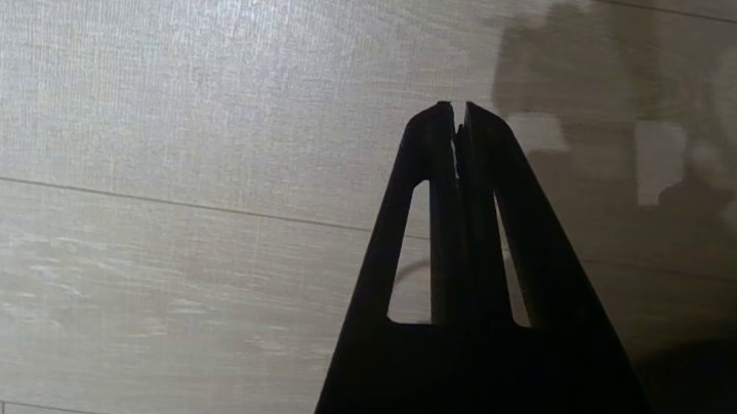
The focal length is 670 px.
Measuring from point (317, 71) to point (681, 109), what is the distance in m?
0.27

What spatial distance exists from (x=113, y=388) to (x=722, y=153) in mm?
521

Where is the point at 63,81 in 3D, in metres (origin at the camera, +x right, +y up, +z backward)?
(-0.223, 0.093, -0.492)

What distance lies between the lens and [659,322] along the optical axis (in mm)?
535

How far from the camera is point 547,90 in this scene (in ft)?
1.57

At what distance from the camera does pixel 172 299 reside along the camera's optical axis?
0.55 m

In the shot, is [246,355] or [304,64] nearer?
[304,64]

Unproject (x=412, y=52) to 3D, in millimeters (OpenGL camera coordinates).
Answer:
(32, 112, -473)

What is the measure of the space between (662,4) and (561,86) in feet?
0.30

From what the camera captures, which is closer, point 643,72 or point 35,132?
point 643,72

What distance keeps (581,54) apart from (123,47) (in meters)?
0.33

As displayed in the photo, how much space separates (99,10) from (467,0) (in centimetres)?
26.2

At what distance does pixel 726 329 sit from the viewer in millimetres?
534

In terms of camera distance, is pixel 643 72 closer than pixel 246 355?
Yes

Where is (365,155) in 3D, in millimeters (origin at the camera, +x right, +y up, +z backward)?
(-2, 40, -499)

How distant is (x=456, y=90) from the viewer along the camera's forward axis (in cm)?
48.0

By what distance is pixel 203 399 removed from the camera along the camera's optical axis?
1.883 ft

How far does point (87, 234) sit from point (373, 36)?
0.887 ft

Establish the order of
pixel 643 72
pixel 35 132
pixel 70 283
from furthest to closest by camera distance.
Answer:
pixel 70 283
pixel 35 132
pixel 643 72

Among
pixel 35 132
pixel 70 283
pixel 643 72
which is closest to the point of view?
pixel 643 72

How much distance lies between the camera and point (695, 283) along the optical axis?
0.52 metres

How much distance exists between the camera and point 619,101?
18.83 inches

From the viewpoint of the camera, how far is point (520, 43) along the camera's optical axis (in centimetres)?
46.7
